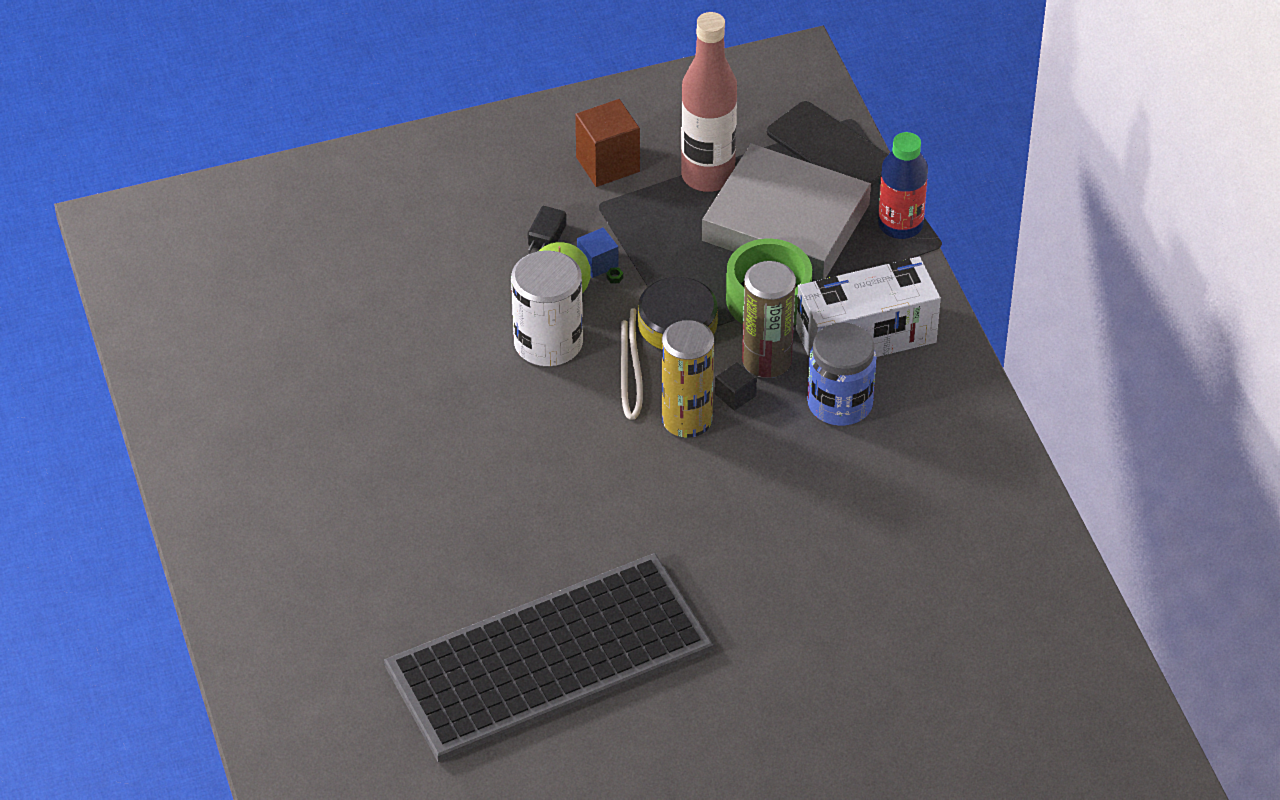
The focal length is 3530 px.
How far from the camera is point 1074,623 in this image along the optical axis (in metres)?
3.541

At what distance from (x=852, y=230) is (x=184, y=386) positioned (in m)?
0.750

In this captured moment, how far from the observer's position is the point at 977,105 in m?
5.247

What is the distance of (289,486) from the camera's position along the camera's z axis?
12.000 ft

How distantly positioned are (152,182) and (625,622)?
0.821 metres

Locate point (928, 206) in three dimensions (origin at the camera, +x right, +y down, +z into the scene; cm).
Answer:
(41.8, -28.1, 511.3)

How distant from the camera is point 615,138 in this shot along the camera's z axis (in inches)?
153.11

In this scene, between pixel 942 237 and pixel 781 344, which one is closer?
pixel 781 344

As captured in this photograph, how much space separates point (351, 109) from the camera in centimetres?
524.4

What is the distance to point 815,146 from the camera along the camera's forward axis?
3960mm

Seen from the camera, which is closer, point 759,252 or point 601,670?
point 601,670

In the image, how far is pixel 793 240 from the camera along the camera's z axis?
3830 mm

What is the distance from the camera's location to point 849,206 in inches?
152.08

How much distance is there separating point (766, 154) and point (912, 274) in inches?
10.32

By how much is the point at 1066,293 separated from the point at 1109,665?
98.0 centimetres

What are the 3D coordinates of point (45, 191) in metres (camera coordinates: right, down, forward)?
(-0.866, -0.304, 5.137)

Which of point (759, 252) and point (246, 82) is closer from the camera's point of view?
point (759, 252)
